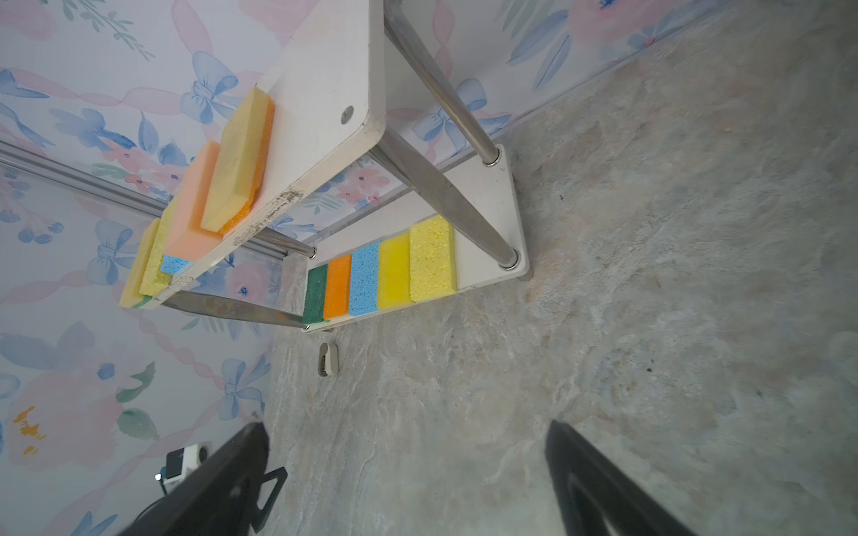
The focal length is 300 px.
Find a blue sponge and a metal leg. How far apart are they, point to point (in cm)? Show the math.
Blue sponge: at (364, 257), depth ≈ 56.8 cm
Metal leg: at (400, 32), depth ≈ 29.4 cm
Difference across the image ≈ 21.1 cm
Depth difference = 56.8 − 29.4 = 27.4 cm
Straight-line distance = √(difference across the image² + depth difference²) = √(21.1² + 27.4²) = 34.6 cm
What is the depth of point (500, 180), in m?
0.440
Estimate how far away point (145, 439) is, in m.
0.645
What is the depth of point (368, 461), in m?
0.538
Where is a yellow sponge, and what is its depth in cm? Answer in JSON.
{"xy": [132, 296], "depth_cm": 40.6}
